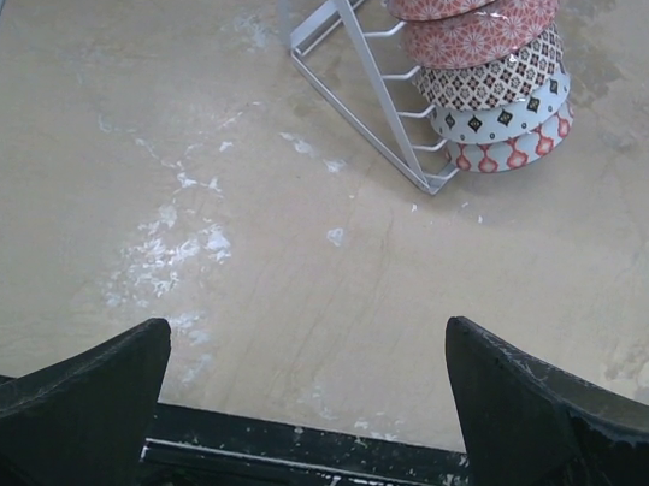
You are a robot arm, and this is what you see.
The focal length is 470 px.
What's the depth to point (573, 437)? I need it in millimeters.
Maybe 71 mm.
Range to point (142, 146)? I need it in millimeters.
Roughly 433 mm from the viewpoint.
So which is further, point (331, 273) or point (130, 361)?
Probably point (331, 273).
